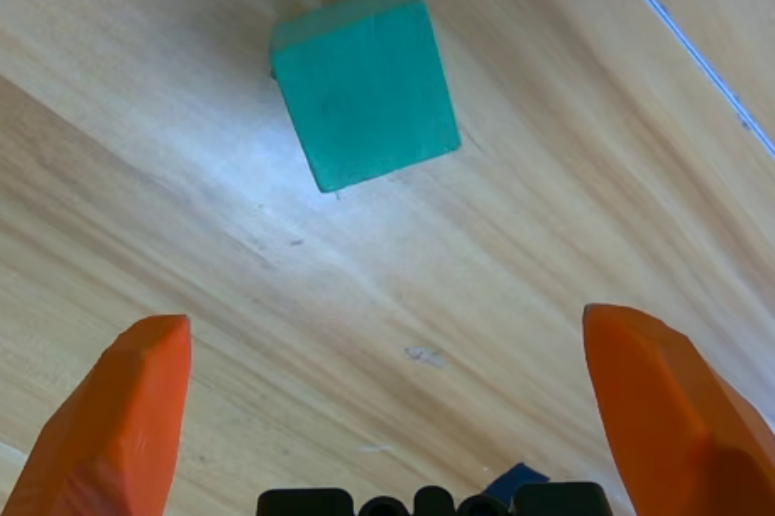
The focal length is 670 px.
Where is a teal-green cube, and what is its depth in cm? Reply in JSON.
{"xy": [364, 87], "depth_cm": 16.7}
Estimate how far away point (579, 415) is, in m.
0.287
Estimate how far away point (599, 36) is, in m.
0.203
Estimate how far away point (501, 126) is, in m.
0.217
